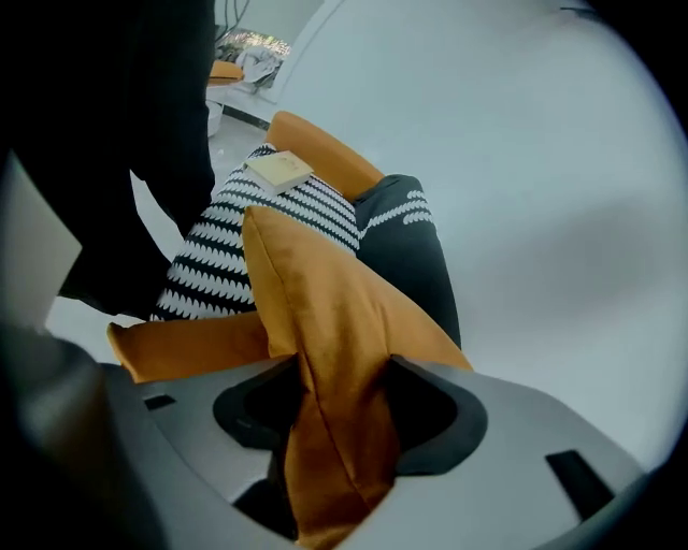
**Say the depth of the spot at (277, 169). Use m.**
about 0.505 meters

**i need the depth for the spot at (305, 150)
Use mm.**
about 595 millimeters

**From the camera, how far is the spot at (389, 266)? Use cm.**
about 52.8 centimeters

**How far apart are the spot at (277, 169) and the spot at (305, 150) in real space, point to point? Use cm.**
about 19.5 centimeters

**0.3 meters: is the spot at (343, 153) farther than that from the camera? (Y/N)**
Y

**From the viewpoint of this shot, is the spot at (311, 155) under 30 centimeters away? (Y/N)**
N

